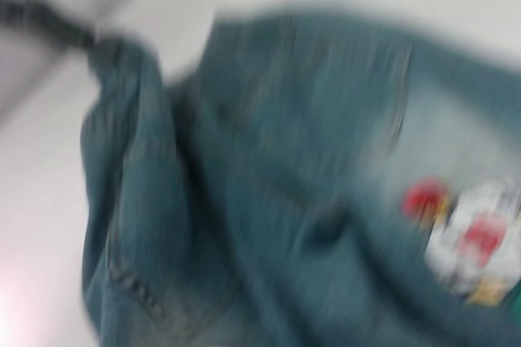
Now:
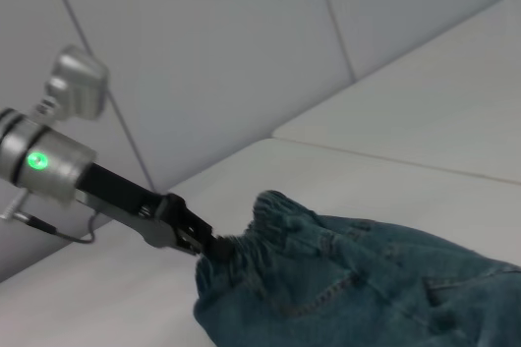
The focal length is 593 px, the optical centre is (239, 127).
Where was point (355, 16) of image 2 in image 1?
out of view
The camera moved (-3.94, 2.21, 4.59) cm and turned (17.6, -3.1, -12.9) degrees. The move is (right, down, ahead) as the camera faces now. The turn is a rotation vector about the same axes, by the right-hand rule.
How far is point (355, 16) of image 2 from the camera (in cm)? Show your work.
Match in image 1: out of view, so can't triangulate
Estimated depth ~ 100.9 cm
